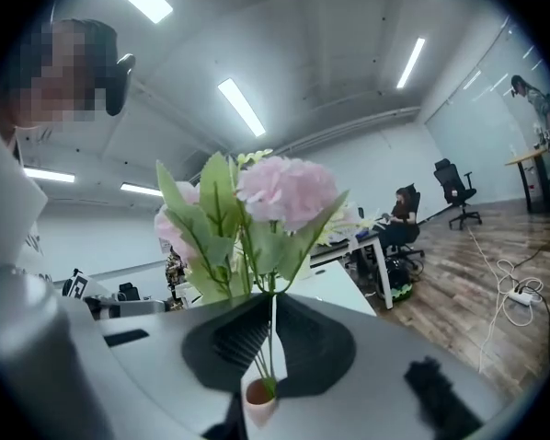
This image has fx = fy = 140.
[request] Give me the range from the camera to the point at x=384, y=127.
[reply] It's 279 cm away.
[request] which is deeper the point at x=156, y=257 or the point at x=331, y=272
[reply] The more distant is the point at x=156, y=257.
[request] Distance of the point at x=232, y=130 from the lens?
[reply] Depth: 272 cm.
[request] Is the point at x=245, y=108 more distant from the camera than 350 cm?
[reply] no
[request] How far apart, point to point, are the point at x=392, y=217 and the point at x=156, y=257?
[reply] Around 550 cm.
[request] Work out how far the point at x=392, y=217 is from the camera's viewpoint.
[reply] 164 cm, roughly.
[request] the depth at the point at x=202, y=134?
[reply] It's roughly 240 cm from the lens.
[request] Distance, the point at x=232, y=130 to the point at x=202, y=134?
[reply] roughly 66 cm
